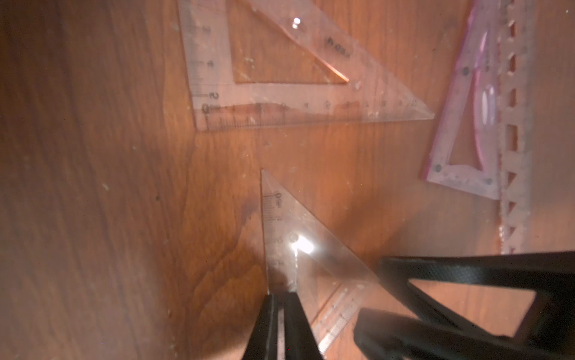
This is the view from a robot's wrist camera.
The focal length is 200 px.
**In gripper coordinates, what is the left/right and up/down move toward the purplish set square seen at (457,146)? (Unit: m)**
Right by 0.099 m; up by 0.054 m.

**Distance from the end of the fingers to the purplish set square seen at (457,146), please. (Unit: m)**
Approximately 0.123 m.

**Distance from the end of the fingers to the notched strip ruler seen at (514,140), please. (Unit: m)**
Approximately 0.169 m.

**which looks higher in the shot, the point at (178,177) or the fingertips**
The point at (178,177).

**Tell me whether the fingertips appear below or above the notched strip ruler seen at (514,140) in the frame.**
Below.

